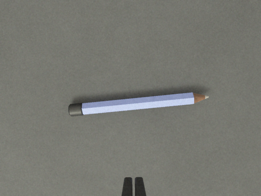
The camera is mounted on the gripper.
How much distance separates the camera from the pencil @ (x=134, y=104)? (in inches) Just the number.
7.2
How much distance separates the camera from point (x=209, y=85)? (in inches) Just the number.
7.4
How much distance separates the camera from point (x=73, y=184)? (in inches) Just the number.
9.2
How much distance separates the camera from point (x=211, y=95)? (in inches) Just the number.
7.5
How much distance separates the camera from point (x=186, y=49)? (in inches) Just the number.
6.9
